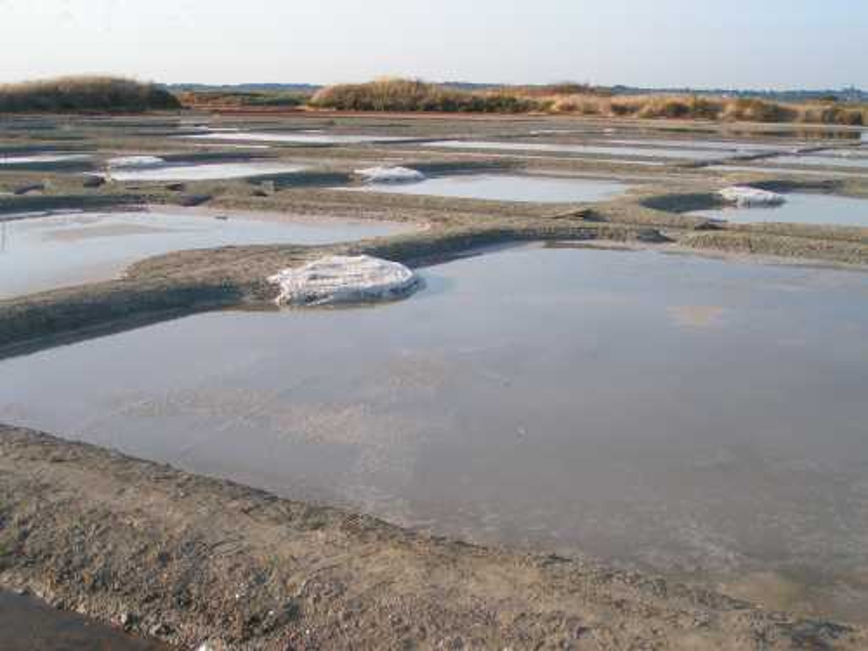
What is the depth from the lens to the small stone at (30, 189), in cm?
1191.4
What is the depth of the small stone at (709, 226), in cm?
906.2
